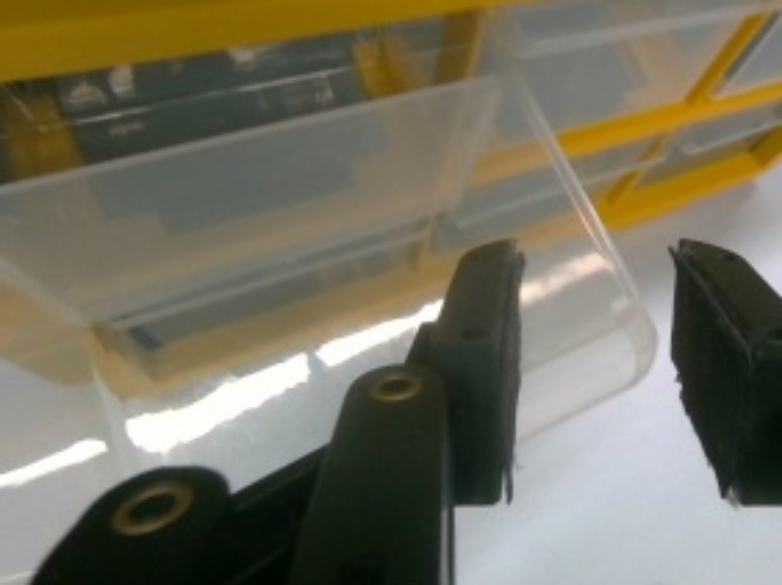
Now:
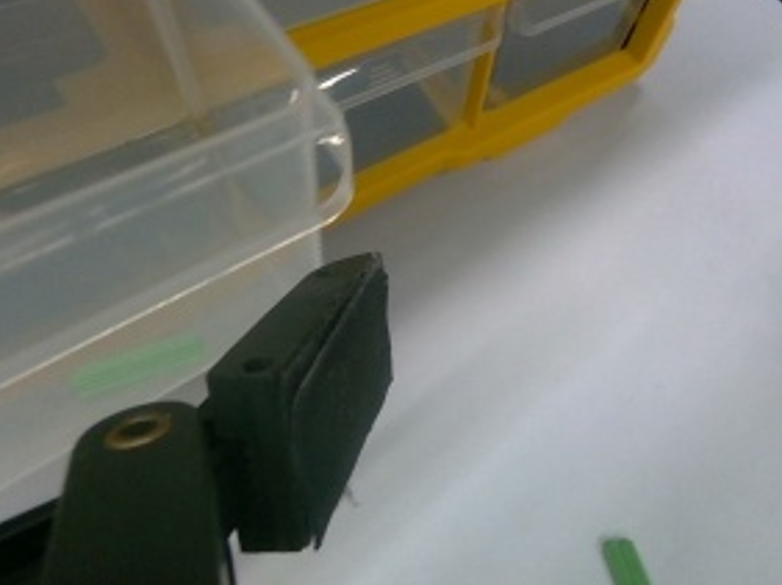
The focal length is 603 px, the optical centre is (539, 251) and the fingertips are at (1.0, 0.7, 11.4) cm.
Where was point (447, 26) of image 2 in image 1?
[626, 144]
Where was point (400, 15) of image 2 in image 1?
[599, 136]
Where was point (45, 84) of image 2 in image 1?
[344, 168]
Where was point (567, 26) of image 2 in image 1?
[719, 146]
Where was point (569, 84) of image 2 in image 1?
[698, 178]
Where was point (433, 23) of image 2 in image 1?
[621, 142]
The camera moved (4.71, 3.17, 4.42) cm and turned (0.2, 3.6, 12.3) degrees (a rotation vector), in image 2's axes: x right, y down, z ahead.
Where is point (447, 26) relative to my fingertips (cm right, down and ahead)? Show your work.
Match in image 1: (626, 144)
Lens distortion: small
With the camera's turn undone = (626, 144) rotated by (-0.2, -3.6, -12.3) degrees = (564, 135)
Disparity in x = 564 - 447 = 117 px
Pixels from centre = 564 - 539 = 25 px
Depth = (focal length * move right - pixels from centre * move ahead) / disparity = (603 * 4.71 - 25 * 4.42) / 117 = (2840.13 - 110.5) / 117 = 2729.63 / 117 = 23.3 cm
Right of the camera = (x - centre x) * depth / focal length = (447 - 539) * 23.3 / 603 = -3.6 cm
Down from the camera = (y - centre y) * depth / focal length = (26 - 251) * 23.3 / 603 = -8.7 cm
Offset = (right, down, depth) - fingertips = (-3.6, -8.7, 23.3) - (1.0, 0.7, 11.4) = (-4.6, -9.4, 11.9) cm
Would the fingertips close on that exact spot? no
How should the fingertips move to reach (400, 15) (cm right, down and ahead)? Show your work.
Match in image 1: (599, 136)
Lens distortion: small
With the camera's turn undone = (599, 136) rotated by (-0.2, -3.6, -12.3) degrees = (536, 132)
Disparity in x = 536 - 400 = 136 px
Pixels from centre = 536 - 539 = -3 px
Depth = (focal length * move right - pixels from centre * move ahead) / disparity = (603 * 4.71 - (-3) * 4.42) / 136 = (2840.13 - (-13.26)) / 136 = 2853.39 / 136 = 21.0 cm
Right of the camera = (x - centre x) * depth / focal length = (400 - 539) * 21.0 / 603 = -4.8 cm
Down from the camera = (y - centre y) * depth / focal length = (15 - 251) * 21.0 / 603 = -8.2 cm
Offset = (right, down, depth) - fingertips = (-4.8, -8.2, 21.0) - (1.0, 0.7, 11.4) = (-5.8, -8.9, 9.6) cm
Would the fingertips close on that exact spot? no
